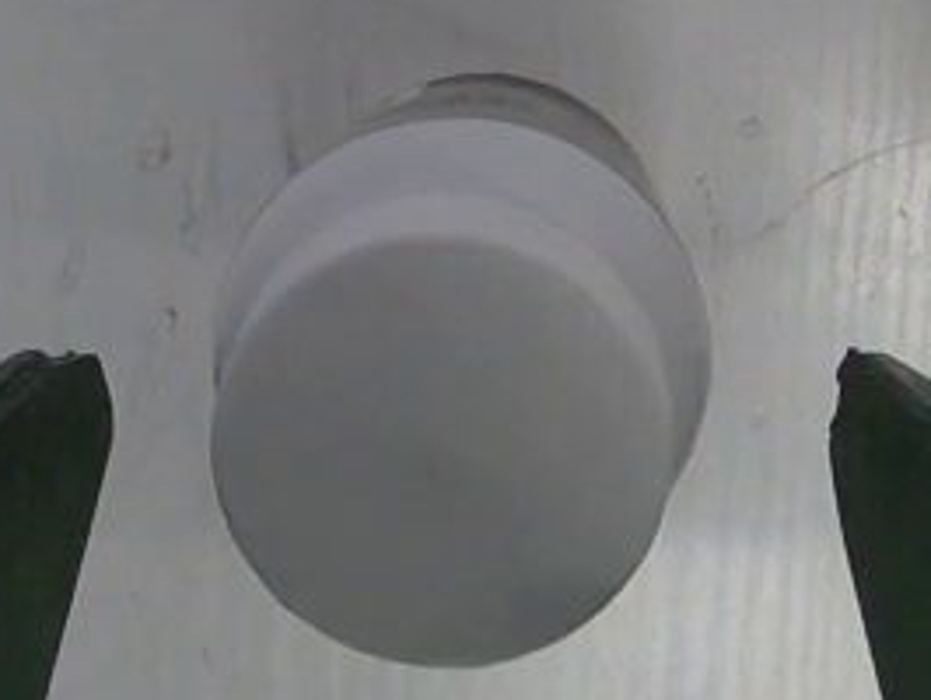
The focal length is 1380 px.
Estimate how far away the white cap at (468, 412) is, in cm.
12.4
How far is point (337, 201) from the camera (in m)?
0.12
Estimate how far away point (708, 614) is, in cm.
20.8
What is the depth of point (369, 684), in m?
0.21
